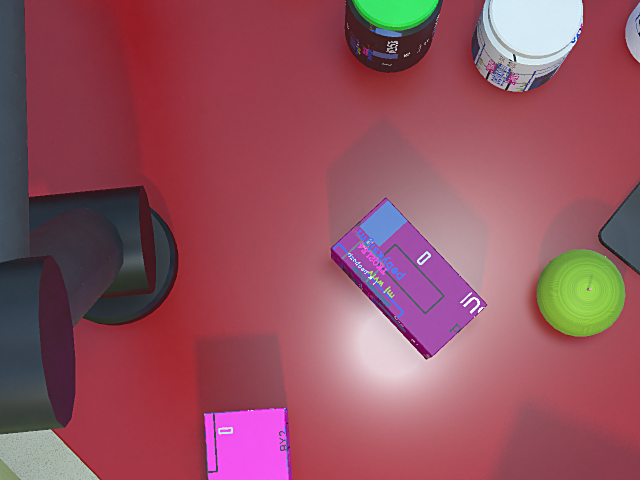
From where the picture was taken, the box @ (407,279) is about 113.1 centimetres away.
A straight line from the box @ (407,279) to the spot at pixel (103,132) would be 31.5 centimetres long.
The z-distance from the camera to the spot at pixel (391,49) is 114.5 centimetres.
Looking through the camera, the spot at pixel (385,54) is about 116.3 centimetres away.
